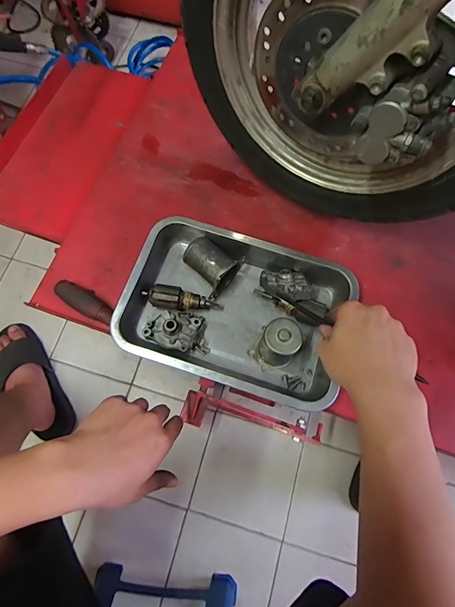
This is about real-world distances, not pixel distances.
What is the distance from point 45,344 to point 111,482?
25.02 inches

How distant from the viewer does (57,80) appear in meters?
0.674

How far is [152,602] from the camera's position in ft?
2.375

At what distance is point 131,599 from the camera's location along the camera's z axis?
72.1 centimetres

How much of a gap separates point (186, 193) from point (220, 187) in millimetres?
58

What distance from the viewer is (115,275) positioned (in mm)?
552

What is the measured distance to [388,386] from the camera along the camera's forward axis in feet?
1.010

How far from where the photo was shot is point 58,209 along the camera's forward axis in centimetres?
58.5

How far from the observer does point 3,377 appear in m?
0.778

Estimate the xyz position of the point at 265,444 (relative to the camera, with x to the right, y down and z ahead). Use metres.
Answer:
(0.083, 0.303, 0.809)

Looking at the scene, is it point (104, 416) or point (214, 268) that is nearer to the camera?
point (104, 416)

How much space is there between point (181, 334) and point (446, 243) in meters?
0.447

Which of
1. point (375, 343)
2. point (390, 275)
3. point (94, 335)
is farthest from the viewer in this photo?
point (94, 335)

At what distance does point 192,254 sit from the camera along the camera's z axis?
51.9 cm

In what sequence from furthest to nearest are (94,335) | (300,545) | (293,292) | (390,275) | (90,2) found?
(90,2), (94,335), (300,545), (390,275), (293,292)

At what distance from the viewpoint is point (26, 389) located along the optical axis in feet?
2.325

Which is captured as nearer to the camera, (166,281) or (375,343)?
(375,343)

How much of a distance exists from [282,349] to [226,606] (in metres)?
0.506

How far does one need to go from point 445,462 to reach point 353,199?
591 millimetres

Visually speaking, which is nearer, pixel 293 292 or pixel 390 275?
pixel 293 292

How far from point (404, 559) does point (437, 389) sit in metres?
0.307

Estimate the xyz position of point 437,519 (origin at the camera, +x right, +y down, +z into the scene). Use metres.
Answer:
(0.152, 0.156, 0.275)

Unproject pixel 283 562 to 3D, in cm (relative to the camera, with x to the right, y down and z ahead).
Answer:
(10.9, 50.4, 73.9)
